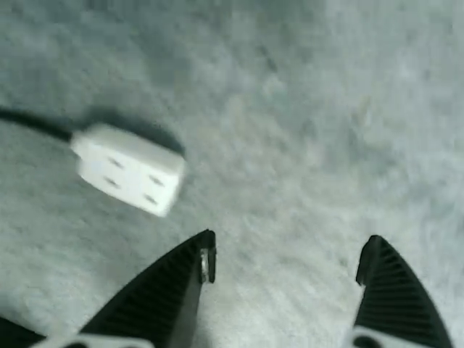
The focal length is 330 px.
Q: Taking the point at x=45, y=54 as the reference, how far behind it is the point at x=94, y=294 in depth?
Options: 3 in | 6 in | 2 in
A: 3 in
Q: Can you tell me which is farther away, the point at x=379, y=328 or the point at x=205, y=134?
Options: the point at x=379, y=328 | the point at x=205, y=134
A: the point at x=205, y=134
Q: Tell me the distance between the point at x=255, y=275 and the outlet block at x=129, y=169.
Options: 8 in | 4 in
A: 4 in
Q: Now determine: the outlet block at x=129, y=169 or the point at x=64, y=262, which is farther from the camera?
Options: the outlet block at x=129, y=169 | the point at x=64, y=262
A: the point at x=64, y=262
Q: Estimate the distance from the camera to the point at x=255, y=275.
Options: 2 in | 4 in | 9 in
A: 9 in
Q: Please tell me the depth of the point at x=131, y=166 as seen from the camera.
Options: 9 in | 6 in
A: 6 in
